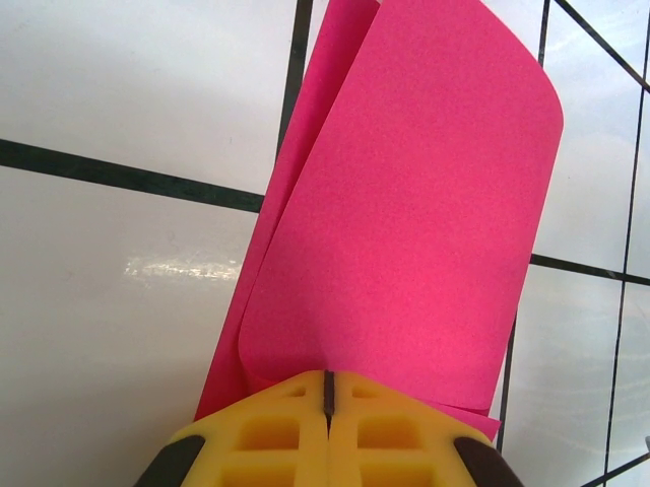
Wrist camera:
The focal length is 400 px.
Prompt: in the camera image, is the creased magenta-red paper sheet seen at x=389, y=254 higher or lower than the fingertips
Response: The creased magenta-red paper sheet seen at x=389, y=254 is higher in the camera image.

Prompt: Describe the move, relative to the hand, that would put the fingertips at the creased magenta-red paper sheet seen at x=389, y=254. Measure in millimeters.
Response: For the tool tip to get to the creased magenta-red paper sheet seen at x=389, y=254, move it 15 mm to the right, 25 mm up and 23 mm forward.

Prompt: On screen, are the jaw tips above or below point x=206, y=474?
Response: The jaw tips appear above point x=206, y=474 in the photo.

